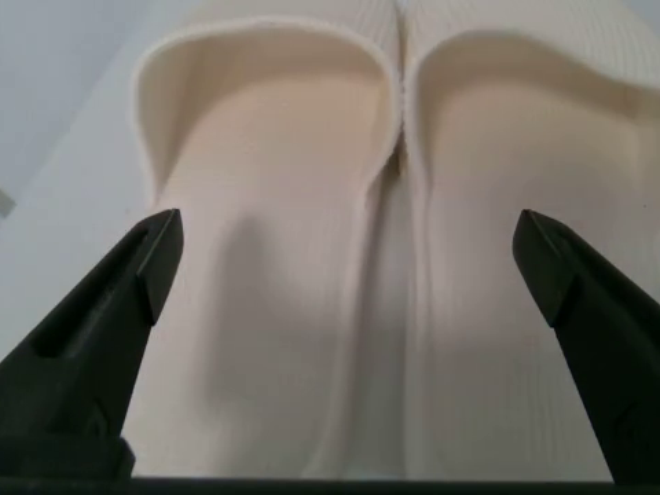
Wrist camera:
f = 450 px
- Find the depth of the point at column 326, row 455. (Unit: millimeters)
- Approx. 141 mm
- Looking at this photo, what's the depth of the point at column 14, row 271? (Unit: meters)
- Approx. 0.178 m
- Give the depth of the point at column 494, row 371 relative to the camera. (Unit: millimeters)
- Approx. 150 mm
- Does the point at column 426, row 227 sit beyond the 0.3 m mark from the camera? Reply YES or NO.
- NO
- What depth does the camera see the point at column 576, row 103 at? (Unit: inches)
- Approx. 7.4 in
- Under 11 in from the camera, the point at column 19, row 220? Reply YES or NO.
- YES
